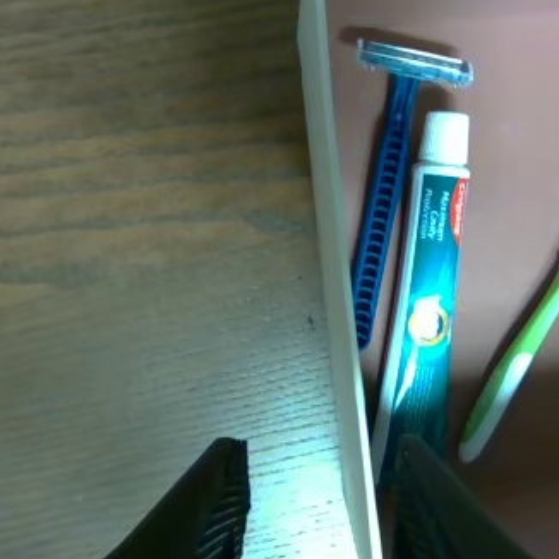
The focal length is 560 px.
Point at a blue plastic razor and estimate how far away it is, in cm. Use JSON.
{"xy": [414, 67], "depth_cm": 20.8}
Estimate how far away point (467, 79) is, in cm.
21.3
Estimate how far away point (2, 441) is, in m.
0.220
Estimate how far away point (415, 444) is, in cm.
8.9
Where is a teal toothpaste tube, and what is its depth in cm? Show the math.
Location: (422, 326)
Opposite edges: (395, 295), (453, 300)
Size in the image = √((453 − 395)² + (300 − 295)²) = 58 px
Actual size ≈ 2.2 cm
Depth = focal length × actual size / size in the image = 560 × 2.2 / 58 = 21.2 cm
